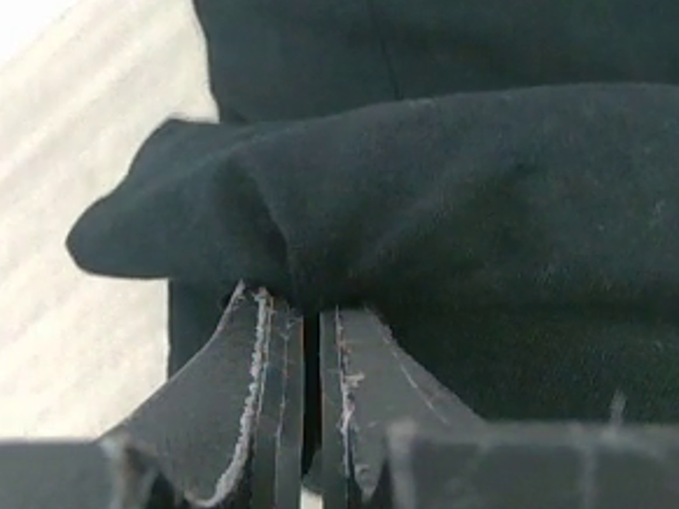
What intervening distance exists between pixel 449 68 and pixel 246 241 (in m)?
0.187

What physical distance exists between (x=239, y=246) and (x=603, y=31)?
0.645ft

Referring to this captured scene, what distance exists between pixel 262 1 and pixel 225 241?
206 millimetres

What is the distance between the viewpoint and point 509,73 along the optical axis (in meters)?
0.305

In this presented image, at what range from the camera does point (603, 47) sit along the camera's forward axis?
295 mm

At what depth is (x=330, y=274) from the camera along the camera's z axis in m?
0.142

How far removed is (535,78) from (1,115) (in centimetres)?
21.9

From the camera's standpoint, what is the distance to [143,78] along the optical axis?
35.6 centimetres

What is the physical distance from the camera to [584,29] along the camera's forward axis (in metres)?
0.297

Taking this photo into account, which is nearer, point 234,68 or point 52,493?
point 52,493

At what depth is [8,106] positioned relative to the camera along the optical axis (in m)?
0.375

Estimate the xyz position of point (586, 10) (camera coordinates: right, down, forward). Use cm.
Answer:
(8.2, -8.0, 29.7)

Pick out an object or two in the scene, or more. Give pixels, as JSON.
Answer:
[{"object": "black t-shirt", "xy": [561, 201]}]

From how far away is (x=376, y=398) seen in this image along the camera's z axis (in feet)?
0.305

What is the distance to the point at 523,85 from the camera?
30.4 cm

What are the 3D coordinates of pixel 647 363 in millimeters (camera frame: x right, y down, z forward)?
(59, 20, 178)

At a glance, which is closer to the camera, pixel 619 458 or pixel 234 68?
pixel 619 458

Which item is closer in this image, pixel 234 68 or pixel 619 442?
pixel 619 442
